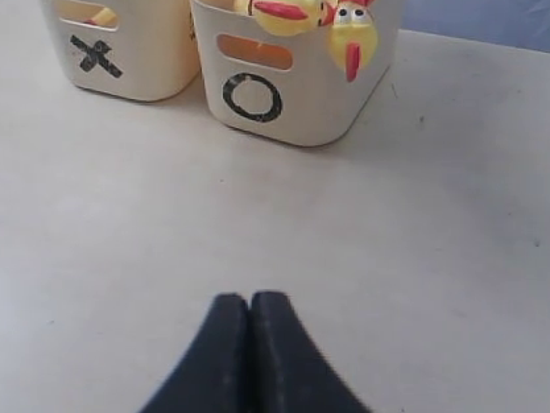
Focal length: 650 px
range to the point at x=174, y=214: 58.9 cm
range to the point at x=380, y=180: 61.8 cm
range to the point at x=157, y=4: 62.2 cm
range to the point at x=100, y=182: 62.1 cm
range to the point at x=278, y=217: 58.5 cm
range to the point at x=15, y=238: 57.1 cm
